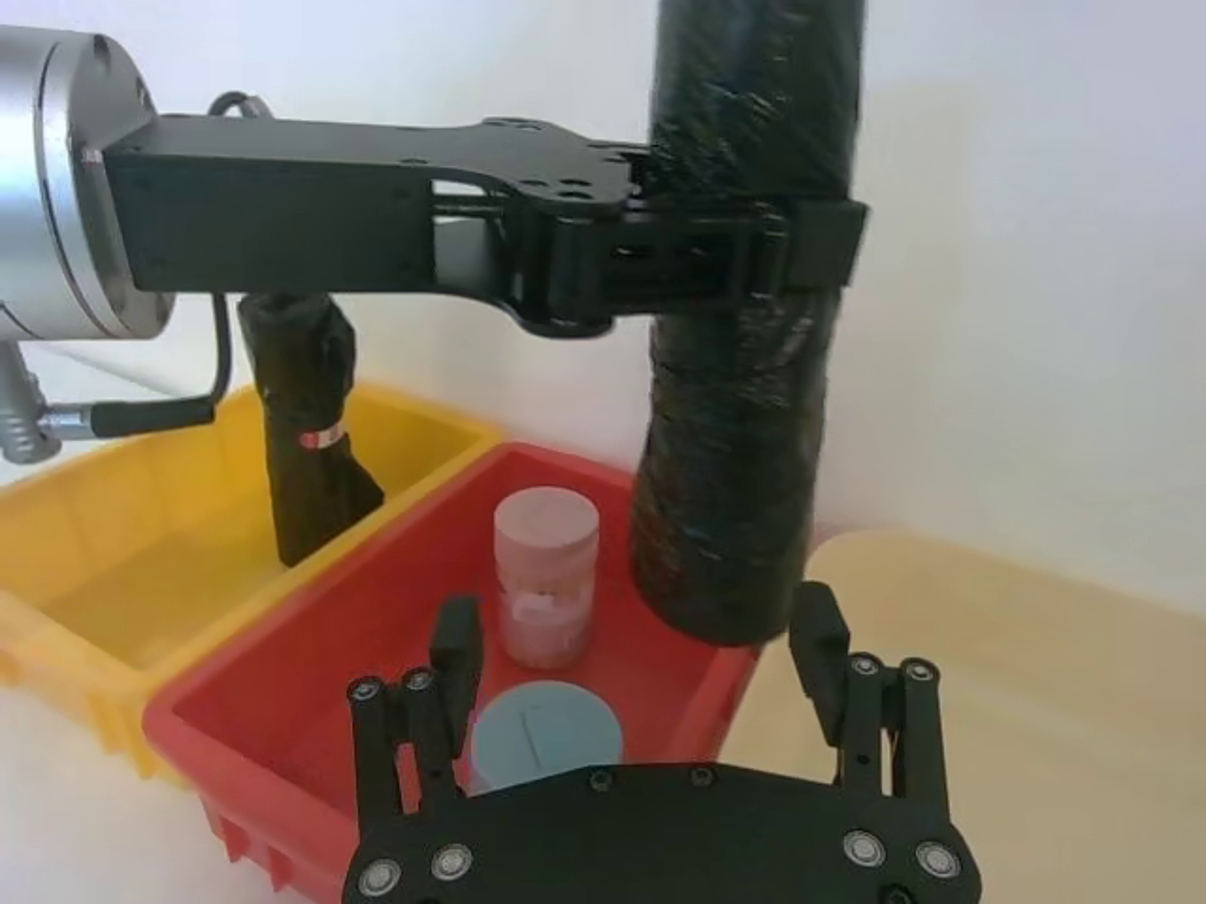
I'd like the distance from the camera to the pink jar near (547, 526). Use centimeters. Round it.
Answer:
34 cm
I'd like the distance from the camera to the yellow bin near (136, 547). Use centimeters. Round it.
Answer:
42 cm
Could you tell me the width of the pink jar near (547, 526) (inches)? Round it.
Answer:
2 in
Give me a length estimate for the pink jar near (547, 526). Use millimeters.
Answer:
90 mm
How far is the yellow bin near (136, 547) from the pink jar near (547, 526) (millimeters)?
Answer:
256 mm
